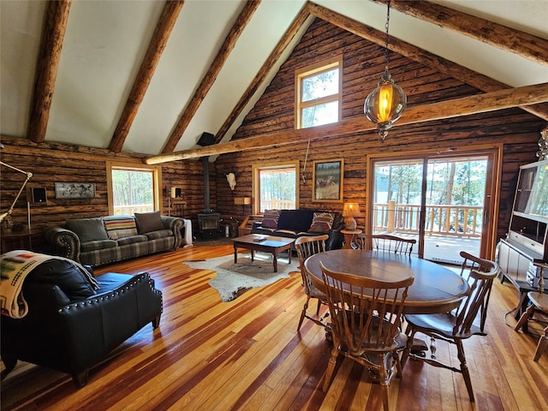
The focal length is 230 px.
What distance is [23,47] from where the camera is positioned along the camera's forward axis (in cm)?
319

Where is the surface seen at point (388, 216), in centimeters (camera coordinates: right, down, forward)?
(242, 23, 491)

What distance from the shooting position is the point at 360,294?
146 centimetres

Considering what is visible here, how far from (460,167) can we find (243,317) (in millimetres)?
4464

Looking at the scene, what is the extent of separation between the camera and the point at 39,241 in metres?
4.45

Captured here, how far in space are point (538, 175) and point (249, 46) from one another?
532 centimetres

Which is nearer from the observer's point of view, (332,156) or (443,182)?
(443,182)

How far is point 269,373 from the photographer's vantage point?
5.74ft

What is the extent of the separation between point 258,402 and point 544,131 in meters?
4.38

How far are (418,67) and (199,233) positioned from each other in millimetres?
6196

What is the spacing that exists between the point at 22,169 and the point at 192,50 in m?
3.88

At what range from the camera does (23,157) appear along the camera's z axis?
4.29 m

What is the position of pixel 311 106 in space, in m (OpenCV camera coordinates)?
(0.91, -2.41, 5.63)

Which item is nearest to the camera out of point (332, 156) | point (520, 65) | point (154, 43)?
point (520, 65)

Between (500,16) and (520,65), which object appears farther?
(520,65)

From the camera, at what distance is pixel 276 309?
268cm

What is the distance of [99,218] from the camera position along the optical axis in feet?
15.4

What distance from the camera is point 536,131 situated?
3486 millimetres

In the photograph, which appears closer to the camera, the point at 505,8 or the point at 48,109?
the point at 505,8

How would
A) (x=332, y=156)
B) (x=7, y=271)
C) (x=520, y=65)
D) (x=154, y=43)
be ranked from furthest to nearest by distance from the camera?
(x=332, y=156), (x=154, y=43), (x=520, y=65), (x=7, y=271)

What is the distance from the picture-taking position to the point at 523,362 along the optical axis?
1857 millimetres

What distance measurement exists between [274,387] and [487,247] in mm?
4342

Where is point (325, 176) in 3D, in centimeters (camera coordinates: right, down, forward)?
(123, -68, 547)
